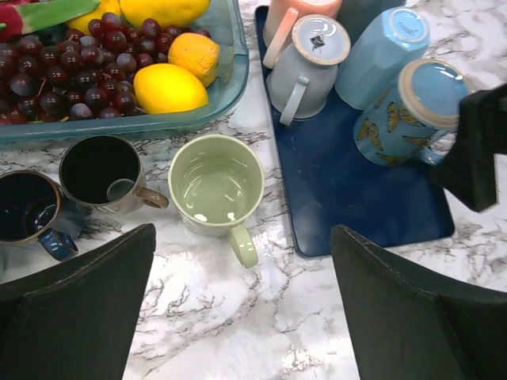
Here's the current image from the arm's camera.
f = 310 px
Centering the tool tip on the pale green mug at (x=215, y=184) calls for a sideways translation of 4.1 cm to the left.
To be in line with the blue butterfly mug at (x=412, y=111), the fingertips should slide 16.3 cm to the right.
